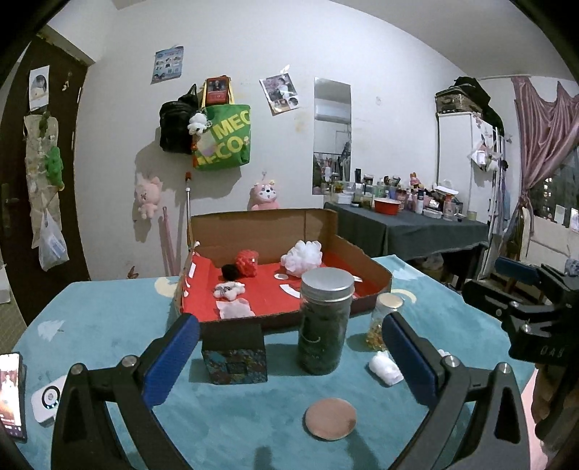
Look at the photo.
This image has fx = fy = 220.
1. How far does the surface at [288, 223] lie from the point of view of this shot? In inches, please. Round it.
22 in
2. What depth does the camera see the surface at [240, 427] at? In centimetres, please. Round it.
17 cm
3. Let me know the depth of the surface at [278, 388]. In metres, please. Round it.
0.23 m
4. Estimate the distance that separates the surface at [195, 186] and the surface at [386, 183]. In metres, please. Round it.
1.34 m
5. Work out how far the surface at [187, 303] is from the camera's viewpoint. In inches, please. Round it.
13 in
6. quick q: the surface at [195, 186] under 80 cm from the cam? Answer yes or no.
no
